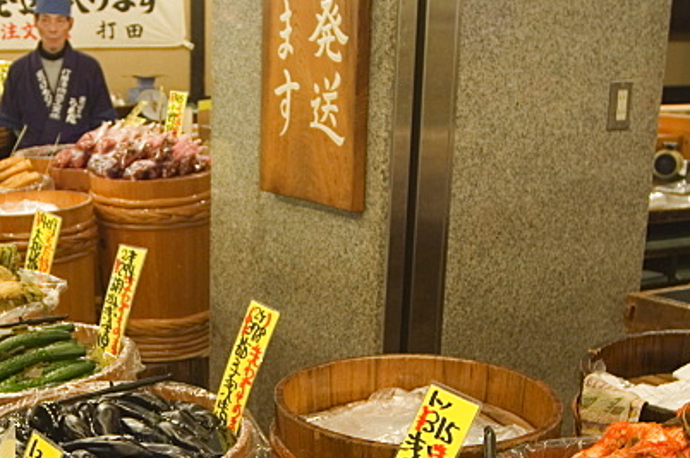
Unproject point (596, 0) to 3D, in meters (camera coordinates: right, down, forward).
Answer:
(0.88, -0.80, 4.10)

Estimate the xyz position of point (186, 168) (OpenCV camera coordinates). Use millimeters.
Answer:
(-908, -341, 5983)

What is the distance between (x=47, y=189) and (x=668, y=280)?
3.84 m

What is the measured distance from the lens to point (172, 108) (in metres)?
7.00

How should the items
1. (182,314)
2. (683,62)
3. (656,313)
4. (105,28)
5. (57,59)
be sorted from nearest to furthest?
(656,313) < (182,314) < (57,59) < (105,28) < (683,62)

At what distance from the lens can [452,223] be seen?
3891mm

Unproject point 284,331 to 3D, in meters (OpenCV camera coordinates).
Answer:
(-0.26, 0.44, 4.46)

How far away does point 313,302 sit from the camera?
13.9ft

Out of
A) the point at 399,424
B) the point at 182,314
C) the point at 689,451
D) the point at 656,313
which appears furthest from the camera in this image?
the point at 182,314

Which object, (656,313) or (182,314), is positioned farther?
(182,314)

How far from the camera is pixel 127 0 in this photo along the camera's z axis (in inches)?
468

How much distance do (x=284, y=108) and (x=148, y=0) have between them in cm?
832

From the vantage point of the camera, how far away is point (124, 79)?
42.4 feet

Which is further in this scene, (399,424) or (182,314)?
(182,314)

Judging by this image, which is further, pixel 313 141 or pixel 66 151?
pixel 66 151

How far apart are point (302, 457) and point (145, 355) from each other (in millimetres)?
3130

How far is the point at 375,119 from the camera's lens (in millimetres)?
3830

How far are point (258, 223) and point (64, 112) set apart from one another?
13.9 ft

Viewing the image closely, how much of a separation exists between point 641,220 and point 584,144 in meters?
0.47

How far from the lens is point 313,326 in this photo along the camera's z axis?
14.0 ft

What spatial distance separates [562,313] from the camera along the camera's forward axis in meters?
4.25

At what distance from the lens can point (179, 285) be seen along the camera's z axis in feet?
19.1

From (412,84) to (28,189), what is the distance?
10.6 ft
